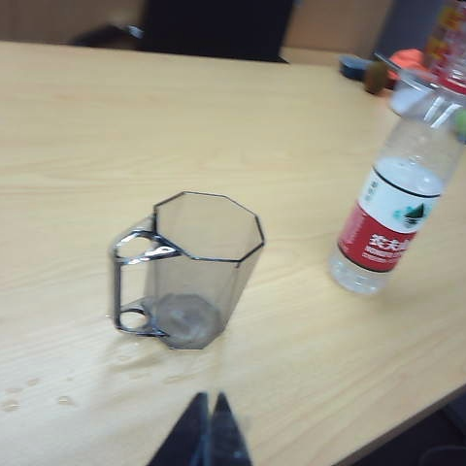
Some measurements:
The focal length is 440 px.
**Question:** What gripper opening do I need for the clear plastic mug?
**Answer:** about 101 mm

